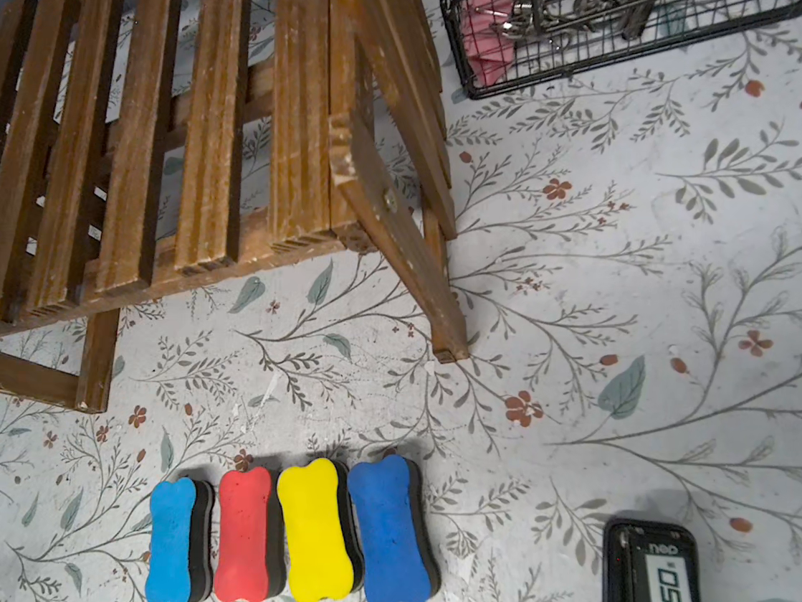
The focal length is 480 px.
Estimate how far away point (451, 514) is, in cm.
26.5
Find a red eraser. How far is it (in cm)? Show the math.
Pixel: (249, 578)
Edge pixels: (219, 535), (283, 535)
Size in the image = 283 - 219 = 64 px
Actual size: about 3.9 cm
Depth = focal length * actual size / size in the image = 480 * 3.9 / 64 = 29.2 cm
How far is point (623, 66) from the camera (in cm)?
30.0
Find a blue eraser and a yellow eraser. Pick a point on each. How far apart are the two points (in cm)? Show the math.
Blue eraser: at (383, 486), depth: about 26.1 cm
Yellow eraser: at (311, 488), depth: about 27.9 cm
Gap in the image plane: about 4.1 cm
Depth gap = 27.9 - 26.1 = 1.8 cm
Straight-line distance = sqrt(gap in the image plane^2 + depth gap^2) = sqrt(4.1^2 + 1.8^2) = 4.5 cm
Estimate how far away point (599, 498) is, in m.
0.24
